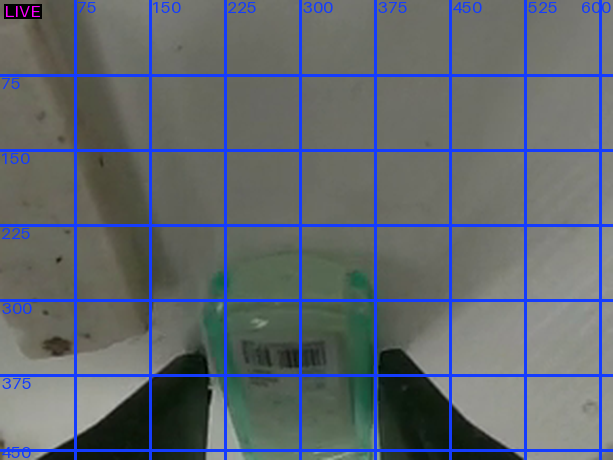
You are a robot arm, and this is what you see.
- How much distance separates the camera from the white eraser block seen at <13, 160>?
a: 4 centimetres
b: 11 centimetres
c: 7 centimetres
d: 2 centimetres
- b: 11 centimetres
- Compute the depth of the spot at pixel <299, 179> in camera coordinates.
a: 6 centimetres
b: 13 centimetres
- b: 13 centimetres
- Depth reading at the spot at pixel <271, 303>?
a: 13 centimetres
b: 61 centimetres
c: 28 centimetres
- a: 13 centimetres
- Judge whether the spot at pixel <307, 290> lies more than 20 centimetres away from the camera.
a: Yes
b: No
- b: No
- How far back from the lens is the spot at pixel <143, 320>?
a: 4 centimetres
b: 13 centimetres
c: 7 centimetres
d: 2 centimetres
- b: 13 centimetres
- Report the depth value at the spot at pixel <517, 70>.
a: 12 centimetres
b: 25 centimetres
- a: 12 centimetres
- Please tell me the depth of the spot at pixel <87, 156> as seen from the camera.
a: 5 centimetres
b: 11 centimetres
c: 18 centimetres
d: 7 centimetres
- b: 11 centimetres
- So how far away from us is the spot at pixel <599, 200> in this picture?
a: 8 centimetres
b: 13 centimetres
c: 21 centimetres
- b: 13 centimetres
